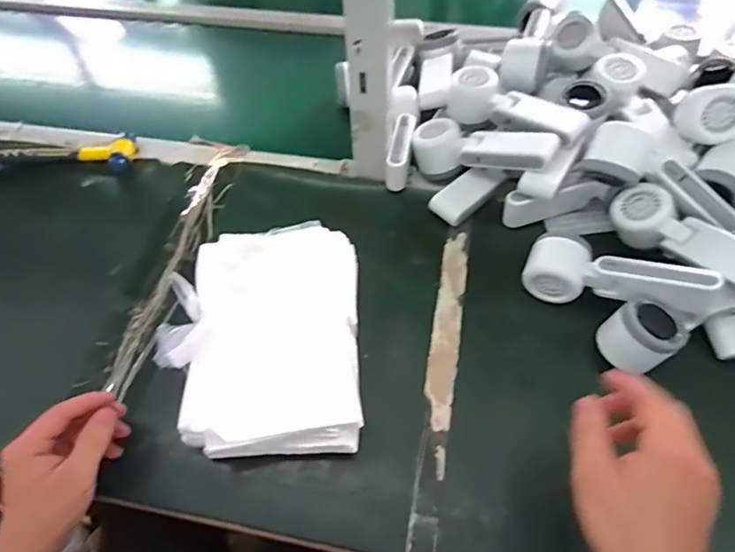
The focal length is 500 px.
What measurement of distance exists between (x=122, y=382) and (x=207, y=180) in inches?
10.80

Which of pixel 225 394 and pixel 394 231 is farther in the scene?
pixel 394 231

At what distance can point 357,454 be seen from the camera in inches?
17.54

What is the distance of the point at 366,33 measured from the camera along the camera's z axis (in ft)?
1.573

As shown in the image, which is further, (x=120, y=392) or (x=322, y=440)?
(x=120, y=392)

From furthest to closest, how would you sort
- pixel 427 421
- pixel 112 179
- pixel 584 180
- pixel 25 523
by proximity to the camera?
pixel 112 179 → pixel 584 180 → pixel 427 421 → pixel 25 523

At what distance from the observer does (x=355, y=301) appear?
0.511 metres

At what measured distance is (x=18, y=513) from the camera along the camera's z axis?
36.0cm

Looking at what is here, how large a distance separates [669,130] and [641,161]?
0.317ft

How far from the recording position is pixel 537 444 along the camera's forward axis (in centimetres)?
44.7

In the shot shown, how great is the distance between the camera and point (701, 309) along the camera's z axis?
45.6 centimetres

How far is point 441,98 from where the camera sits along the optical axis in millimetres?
646

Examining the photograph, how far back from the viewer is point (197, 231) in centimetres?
58.5

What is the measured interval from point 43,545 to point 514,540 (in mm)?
367

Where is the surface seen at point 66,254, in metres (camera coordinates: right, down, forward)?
(-0.354, -0.025, 0.587)

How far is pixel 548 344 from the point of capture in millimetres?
502

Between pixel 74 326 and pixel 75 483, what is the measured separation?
0.689 ft

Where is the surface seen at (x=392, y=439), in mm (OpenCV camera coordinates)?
(23, 150, 451)

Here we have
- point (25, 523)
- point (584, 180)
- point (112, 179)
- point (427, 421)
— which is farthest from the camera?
point (112, 179)

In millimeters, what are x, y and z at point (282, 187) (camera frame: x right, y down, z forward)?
(-101, -104, 594)

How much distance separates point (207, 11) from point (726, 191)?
2.650 feet

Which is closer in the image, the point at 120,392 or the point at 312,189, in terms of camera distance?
the point at 120,392

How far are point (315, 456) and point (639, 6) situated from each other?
1.161 meters
